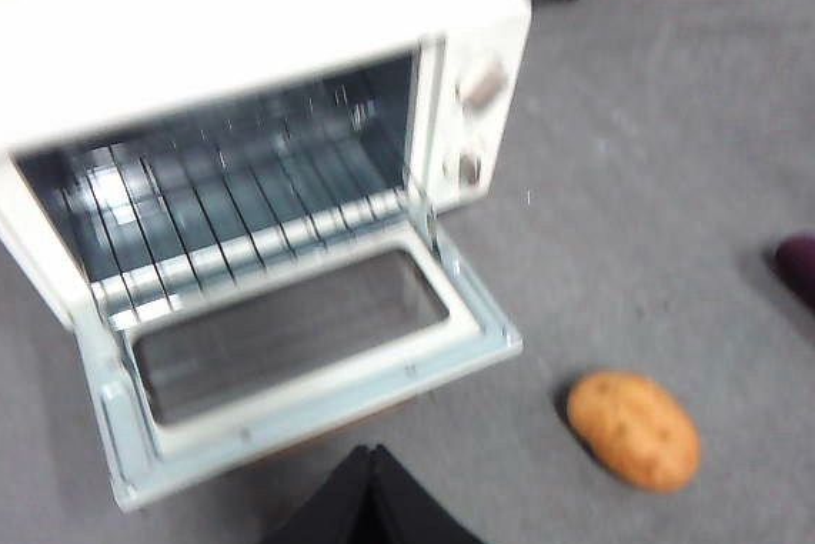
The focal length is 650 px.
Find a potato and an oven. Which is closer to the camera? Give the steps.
Potato: pixel (633, 424), depth: about 42.4 cm
Oven: pixel (217, 182), depth: about 56.2 cm
Comparison: 42.4 < 56.2
Closer to the camera: potato
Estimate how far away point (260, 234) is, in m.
0.502
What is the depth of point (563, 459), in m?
0.470
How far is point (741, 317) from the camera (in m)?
0.536
